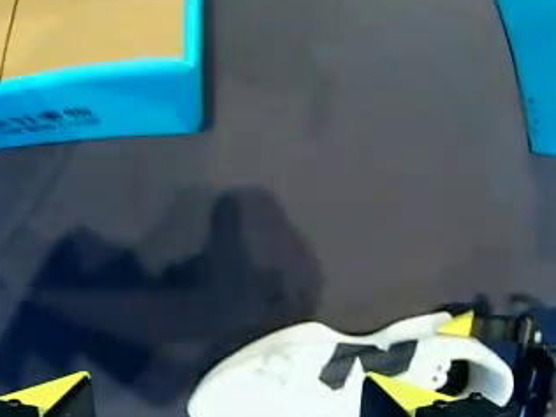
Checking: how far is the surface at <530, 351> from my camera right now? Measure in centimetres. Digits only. 27.6
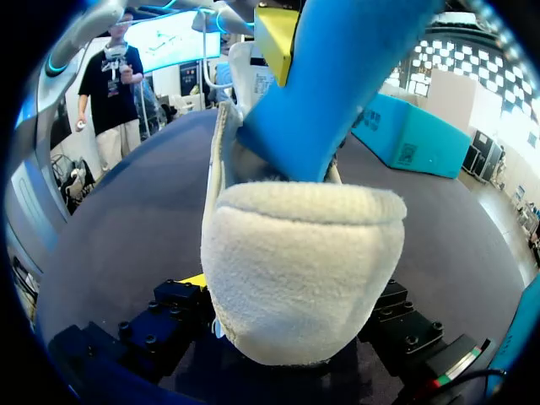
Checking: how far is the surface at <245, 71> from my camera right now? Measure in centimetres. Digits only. 12.6
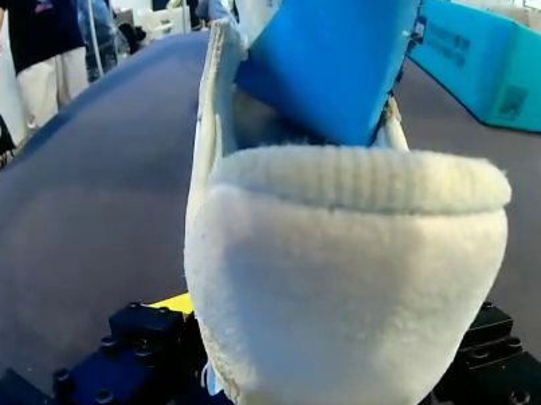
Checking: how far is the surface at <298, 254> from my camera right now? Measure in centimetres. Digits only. 4.7
